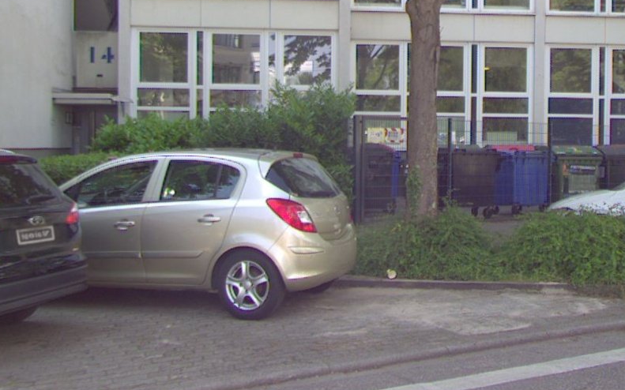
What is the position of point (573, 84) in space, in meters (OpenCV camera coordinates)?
(8.82, -3.61, 25.61)

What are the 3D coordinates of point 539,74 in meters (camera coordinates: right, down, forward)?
(6.31, -3.21, 21.17)

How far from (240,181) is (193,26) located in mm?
13444

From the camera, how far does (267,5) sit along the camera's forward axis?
19594 millimetres

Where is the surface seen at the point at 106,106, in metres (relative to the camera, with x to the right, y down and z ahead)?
(-5.23, -2.23, 20.65)

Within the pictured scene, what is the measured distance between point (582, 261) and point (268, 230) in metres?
3.51

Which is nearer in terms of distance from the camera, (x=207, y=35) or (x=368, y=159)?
(x=368, y=159)

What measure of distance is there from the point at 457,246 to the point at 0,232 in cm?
507

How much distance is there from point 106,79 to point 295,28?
511 cm

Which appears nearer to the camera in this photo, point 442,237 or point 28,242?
point 28,242

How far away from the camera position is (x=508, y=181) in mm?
15712

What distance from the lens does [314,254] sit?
274 inches

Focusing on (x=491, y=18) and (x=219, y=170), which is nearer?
(x=219, y=170)

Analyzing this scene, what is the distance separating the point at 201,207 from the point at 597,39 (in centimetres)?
1716

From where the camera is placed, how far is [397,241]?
30.3 ft

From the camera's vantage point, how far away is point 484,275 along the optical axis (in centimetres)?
840

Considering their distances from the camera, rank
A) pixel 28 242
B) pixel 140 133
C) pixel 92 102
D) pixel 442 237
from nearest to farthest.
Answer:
pixel 28 242 < pixel 442 237 < pixel 140 133 < pixel 92 102

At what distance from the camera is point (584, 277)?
26.1ft

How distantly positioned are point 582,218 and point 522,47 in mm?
15030

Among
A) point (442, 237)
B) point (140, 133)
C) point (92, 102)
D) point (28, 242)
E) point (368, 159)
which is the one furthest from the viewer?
point (92, 102)

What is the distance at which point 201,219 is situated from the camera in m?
7.09

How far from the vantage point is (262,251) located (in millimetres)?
6932

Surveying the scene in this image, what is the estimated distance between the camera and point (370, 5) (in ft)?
69.8
